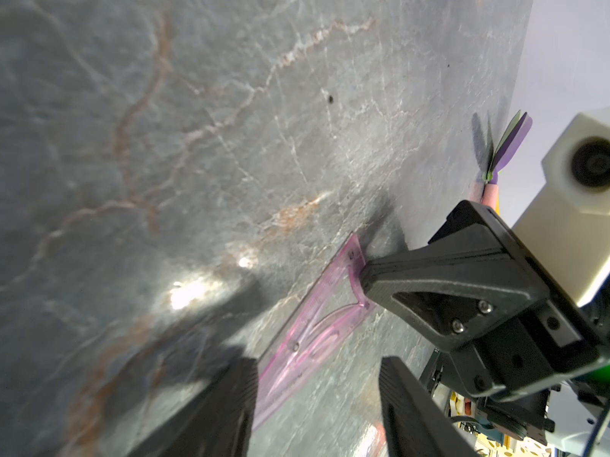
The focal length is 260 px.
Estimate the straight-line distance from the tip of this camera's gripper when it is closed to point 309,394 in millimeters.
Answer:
54

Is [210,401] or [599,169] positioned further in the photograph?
[599,169]

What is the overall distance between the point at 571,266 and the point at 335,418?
15.6cm

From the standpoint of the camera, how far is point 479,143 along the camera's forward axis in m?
0.31

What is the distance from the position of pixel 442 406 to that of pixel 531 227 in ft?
1.83

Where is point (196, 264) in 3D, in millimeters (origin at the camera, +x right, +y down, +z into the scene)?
(-31, 10, 74)

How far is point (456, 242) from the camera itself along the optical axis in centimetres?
13.5

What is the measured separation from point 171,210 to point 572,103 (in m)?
0.61

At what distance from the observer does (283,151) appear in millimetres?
88

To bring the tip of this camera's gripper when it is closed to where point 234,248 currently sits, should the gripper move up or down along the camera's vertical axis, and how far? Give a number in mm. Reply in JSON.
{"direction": "up", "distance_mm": 43}

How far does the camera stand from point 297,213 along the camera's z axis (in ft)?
0.33

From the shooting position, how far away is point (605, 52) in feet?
1.19

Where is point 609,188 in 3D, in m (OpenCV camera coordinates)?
(0.115, -0.014, 0.093)

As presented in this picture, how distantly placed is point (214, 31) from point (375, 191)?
10.3 cm

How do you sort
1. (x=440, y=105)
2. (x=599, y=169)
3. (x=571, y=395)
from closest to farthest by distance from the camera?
1. (x=599, y=169)
2. (x=440, y=105)
3. (x=571, y=395)

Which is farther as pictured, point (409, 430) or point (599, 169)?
point (599, 169)

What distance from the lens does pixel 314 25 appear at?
85 mm

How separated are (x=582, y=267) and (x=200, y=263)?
16.4 cm

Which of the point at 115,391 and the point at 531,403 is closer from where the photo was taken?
the point at 115,391

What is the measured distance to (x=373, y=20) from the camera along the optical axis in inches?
4.22

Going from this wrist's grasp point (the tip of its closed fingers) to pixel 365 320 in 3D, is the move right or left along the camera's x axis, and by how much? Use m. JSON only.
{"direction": "right", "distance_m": 0.037}

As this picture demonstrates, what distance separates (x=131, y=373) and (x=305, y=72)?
0.323 feet

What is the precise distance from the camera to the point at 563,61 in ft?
1.27

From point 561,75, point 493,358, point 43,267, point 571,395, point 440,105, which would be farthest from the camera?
point 561,75

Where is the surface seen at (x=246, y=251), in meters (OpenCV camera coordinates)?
(-0.019, 0.007, 0.086)

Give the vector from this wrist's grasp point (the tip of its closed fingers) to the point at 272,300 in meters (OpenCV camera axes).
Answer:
(-0.016, -0.023, 0.005)

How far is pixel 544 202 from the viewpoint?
12.6 cm
